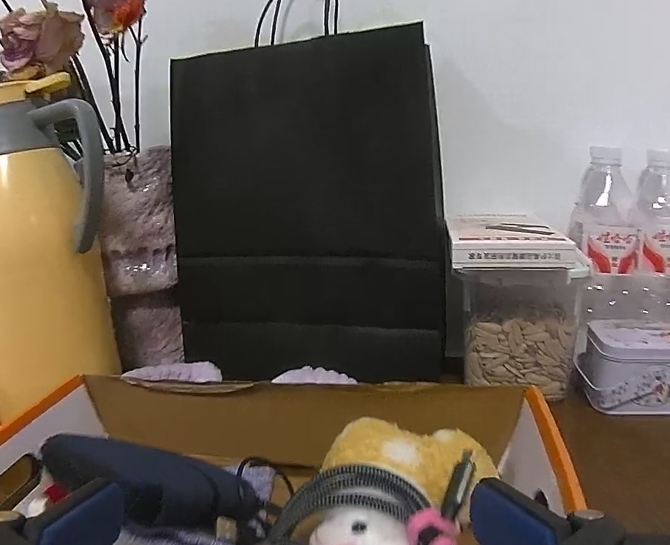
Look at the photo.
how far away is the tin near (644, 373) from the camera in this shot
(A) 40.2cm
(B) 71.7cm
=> A
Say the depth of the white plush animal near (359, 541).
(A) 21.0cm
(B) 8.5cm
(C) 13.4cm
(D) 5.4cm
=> A
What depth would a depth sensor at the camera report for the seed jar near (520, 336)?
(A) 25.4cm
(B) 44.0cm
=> B
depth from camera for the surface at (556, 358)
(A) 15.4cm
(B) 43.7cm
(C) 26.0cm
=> B
